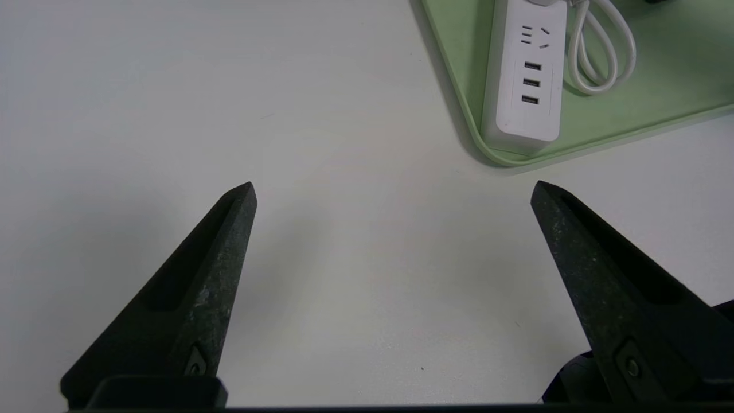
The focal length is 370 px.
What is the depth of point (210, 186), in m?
0.275
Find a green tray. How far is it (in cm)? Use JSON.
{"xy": [679, 86], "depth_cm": 31.5}
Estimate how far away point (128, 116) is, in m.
0.282
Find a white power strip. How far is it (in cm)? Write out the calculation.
Pixel: (520, 116)
Opposite edges: (487, 73), (562, 78)
Size in pixels = √((562 − 487)² + (78 − 73)²) = 75 px
Actual size ≈ 5.4 cm
Depth = focal length × actual size ÷ size in pixels = 370 × 5.4 ÷ 75 = 26.6 cm
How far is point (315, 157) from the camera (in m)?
0.285
